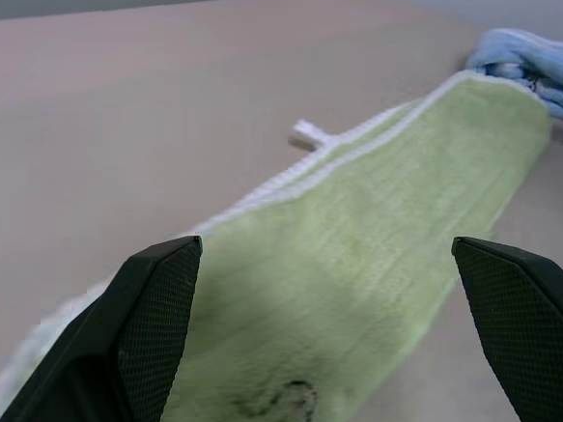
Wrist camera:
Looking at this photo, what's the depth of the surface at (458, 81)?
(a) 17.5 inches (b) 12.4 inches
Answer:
b
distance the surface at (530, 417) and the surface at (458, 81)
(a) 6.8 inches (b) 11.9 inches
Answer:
b
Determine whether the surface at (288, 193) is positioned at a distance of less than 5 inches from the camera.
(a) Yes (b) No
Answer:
b
